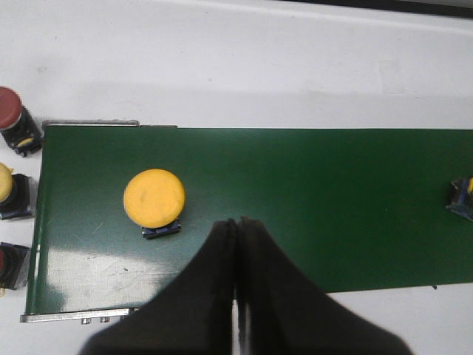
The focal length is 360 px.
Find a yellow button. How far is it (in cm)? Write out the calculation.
Pixel: (155, 194)
Opposite edges: (123, 198), (185, 198)
Apparent size = 185 − 123 = 62 px
Actual size ≈ 4.3 cm
Depth = focal length × actual size ÷ apparent size = 360 × 4.3 ÷ 62 = 25.0 cm
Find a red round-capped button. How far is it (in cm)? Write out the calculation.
Pixel: (10, 103)
Opposite edges: (11, 90), (11, 126)
Apparent size = 126 − 90 = 36 px
Actual size ≈ 3.0 cm
Depth = focal length × actual size ÷ apparent size = 360 × 3.0 ÷ 36 = 30.0 cm
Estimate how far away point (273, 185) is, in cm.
32.1
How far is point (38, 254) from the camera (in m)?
0.278
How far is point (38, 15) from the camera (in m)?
0.406
